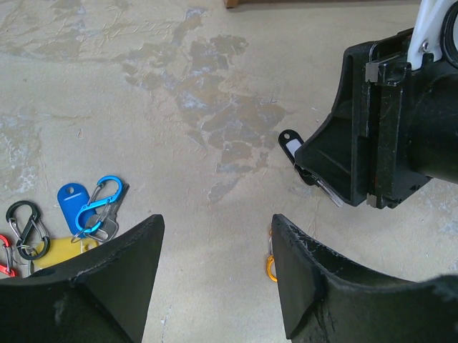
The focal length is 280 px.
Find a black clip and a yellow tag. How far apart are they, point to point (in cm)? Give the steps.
Black clip: at (33, 221), depth: about 22.4 cm
Yellow tag: at (62, 250), depth: about 22.4 cm
Offset in the image plane: about 3.4 cm
Depth offset = 22.4 - 22.4 = 0.0 cm
Total distance = sqrt(offset in the image plane^2 + depth offset^2) = sqrt(3.4^2 + 0.0^2) = 3.4 cm
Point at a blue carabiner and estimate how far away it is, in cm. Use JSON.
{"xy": [93, 205], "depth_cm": 23.0}
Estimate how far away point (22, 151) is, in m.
0.239
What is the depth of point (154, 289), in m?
0.229
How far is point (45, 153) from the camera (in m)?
0.241
